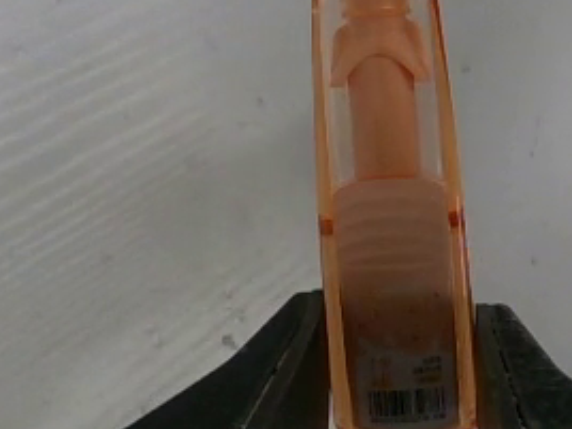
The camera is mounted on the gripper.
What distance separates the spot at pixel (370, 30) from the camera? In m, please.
Its depth is about 0.133 m.
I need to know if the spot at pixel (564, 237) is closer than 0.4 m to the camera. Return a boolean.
True
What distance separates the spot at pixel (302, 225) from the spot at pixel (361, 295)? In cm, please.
They're about 7.5 cm apart.
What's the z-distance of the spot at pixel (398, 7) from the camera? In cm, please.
Maybe 13.3 cm.
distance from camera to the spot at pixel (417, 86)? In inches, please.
Its depth is about 5.3 in.
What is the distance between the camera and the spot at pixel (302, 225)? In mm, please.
The depth is 213 mm.
